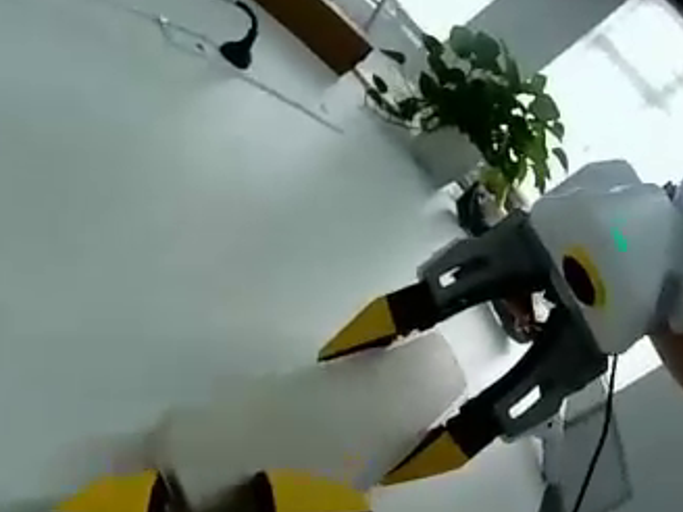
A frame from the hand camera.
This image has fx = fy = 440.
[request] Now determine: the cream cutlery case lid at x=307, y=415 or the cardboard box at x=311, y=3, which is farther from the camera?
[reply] the cardboard box
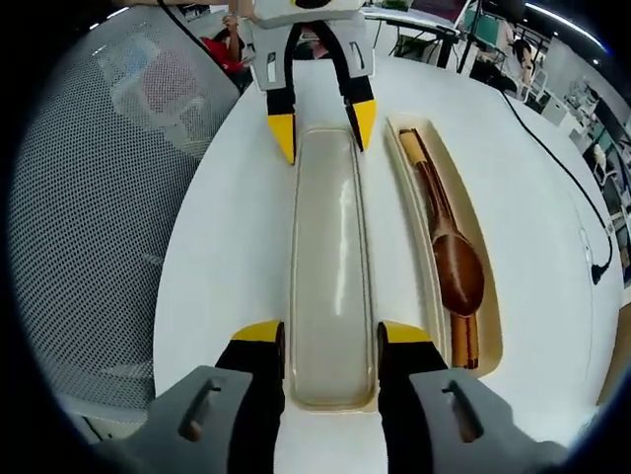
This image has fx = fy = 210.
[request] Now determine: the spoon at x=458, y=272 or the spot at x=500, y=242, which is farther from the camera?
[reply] the spot at x=500, y=242
